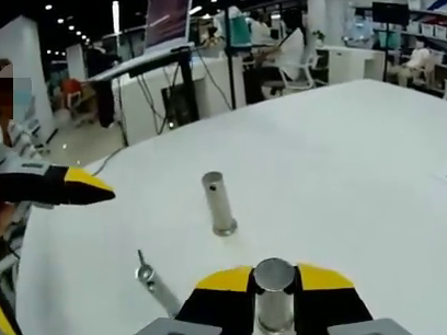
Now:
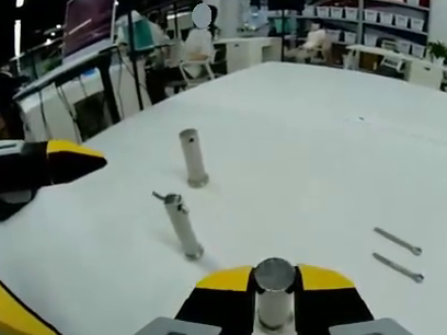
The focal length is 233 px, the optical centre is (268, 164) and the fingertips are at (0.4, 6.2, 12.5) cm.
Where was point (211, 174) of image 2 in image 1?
[244, 222]
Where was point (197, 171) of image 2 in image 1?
[224, 219]
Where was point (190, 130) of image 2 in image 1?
[214, 174]
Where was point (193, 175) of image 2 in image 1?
[218, 223]
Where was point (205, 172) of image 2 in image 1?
[233, 220]
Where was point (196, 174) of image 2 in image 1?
[222, 222]
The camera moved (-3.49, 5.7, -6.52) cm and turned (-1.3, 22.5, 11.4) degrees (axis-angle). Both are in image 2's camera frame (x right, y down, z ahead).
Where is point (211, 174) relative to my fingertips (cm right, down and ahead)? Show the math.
Same point in image 1: (244, 222)
Lens distortion: small
With the camera's turn undone = (244, 222) rotated by (1.3, -22.5, -11.4) degrees = (157, 237)
Shift in y = 237 - 174 = 63 px
Pixels from centre = 237 - 164 = 73 px
Depth = (focal length * move down - pixels from centre * move ahead) / shift = (233 * 5.7 - 73 * (-6.52)) / 63 = (1328.1 - (-475.96)) / 63 = 1804.06 / 63 = 28.6 cm
Right of the camera ≈ -7.2 cm
Down from the camera ≈ 1.3 cm
Offset = (right, down, depth) - fingertips = (-7.2, 1.3, 28.6) - (0.4, 6.2, 12.5) = (-7.6, -4.9, 16.1) cm
Would the fingertips close on that exact spot? no
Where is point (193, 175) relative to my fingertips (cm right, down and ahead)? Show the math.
Same point in image 1: (218, 223)
Lens distortion: small
With the camera's turn undone = (218, 223) rotated by (1.3, -22.5, -11.4) degrees = (124, 247)
Shift in y = 247 - 175 = 72 px
Pixels from centre = 247 - 164 = 83 px
Depth = (focal length * move down - pixels from centre * move ahead) / shift = (233 * 5.7 - 83 * (-6.52)) / 72 = (1328.1 - (-541.16)) / 72 = 1869.26 / 72 = 26.0 cm
Right of the camera ≈ -8.8 cm
Down from the camera ≈ 1.4 cm
Offset = (right, down, depth) - fingertips = (-8.8, 1.4, 26.0) - (0.4, 6.2, 12.5) = (-9.2, -4.8, 13.5) cm
Would the fingertips close on that exact spot? no
